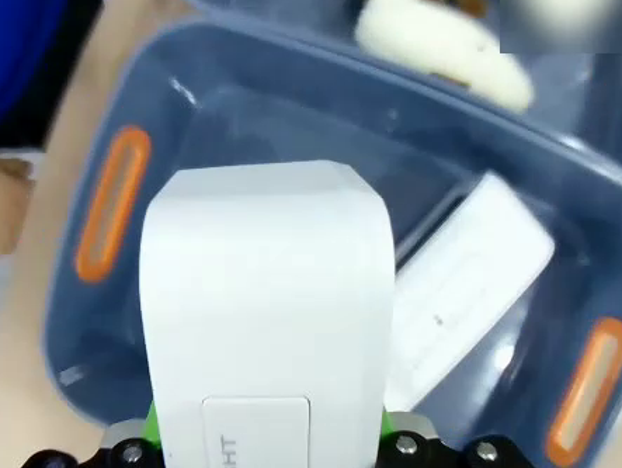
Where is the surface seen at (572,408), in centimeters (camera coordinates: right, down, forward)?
(14.3, 9.2, 24.0)

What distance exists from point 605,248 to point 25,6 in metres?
0.433

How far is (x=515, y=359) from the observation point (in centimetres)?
29.5

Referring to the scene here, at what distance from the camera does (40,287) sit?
318 millimetres

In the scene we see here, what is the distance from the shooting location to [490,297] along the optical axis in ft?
0.724

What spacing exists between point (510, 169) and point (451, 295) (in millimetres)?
87

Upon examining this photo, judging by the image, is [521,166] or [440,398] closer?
[521,166]

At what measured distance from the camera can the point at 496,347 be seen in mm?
296

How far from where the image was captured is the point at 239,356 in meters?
0.089

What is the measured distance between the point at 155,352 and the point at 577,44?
0.312 metres

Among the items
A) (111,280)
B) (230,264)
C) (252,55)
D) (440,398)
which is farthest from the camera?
(440,398)

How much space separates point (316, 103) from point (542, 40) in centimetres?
15.3

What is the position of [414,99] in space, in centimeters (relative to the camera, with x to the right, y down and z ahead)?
(4.7, -6.0, 22.0)

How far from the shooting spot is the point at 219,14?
215 millimetres

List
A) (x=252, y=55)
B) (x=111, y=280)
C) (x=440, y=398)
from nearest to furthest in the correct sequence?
(x=252, y=55), (x=111, y=280), (x=440, y=398)

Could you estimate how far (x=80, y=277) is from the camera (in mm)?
242

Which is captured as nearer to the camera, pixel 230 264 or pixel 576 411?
pixel 230 264

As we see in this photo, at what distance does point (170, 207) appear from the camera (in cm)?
9.0

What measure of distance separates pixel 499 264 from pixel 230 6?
0.729ft

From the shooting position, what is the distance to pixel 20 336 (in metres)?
0.320

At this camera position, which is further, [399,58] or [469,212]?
[399,58]

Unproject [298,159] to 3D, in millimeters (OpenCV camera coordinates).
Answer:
(-7, -45, 303)

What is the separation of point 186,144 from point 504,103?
0.616ft
